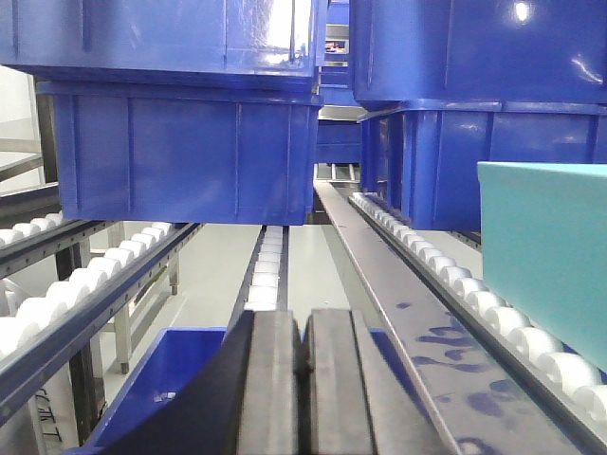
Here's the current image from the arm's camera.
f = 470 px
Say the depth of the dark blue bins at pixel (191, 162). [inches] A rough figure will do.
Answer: About 23 inches.
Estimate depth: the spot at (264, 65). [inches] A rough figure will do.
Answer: I'd estimate 20 inches.
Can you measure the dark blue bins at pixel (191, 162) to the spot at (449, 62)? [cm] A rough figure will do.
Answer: Close to 38 centimeters.
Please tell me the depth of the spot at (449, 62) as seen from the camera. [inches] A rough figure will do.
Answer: It's roughly 25 inches from the lens.
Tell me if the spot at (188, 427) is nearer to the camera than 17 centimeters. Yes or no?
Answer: yes
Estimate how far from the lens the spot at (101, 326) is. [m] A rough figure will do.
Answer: The depth is 0.40 meters.
